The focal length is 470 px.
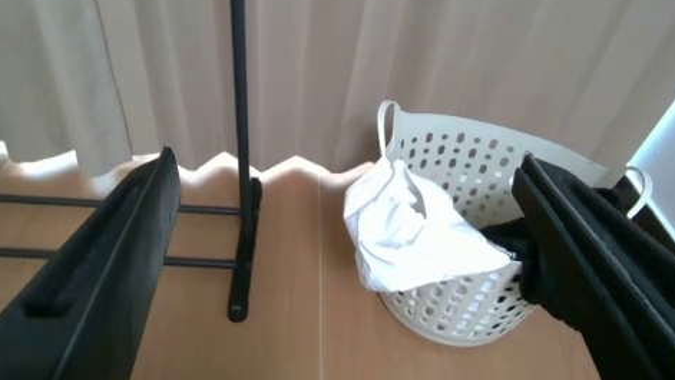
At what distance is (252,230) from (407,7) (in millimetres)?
595

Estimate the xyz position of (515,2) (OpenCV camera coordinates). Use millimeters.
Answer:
(367, -388, 972)

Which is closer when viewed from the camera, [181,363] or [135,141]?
[181,363]

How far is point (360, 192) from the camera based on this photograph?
0.755m

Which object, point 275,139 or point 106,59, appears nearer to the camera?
point 106,59

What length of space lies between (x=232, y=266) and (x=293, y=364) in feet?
0.837

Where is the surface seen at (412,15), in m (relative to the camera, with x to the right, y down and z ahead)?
(0.159, -0.373, 0.998)

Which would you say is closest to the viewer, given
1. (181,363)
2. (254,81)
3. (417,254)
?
(417,254)

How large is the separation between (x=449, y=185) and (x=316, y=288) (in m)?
0.382

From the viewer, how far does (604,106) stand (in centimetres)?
117.5

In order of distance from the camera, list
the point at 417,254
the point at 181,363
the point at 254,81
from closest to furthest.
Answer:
1. the point at 417,254
2. the point at 181,363
3. the point at 254,81

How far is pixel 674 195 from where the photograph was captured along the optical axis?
1146mm

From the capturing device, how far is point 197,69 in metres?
1.046

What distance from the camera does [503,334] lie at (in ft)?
3.251

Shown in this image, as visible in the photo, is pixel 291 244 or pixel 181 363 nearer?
pixel 181 363

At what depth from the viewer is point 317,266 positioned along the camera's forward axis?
106.6 centimetres

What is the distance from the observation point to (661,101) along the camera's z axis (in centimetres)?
115.8

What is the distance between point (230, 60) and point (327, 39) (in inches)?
9.00

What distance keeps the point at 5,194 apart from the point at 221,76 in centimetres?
61.6

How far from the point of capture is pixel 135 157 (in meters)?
1.191

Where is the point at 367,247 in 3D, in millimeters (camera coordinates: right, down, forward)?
(44, 85, 690)

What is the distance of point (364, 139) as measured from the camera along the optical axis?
122.4 centimetres

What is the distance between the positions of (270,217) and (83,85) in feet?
1.692
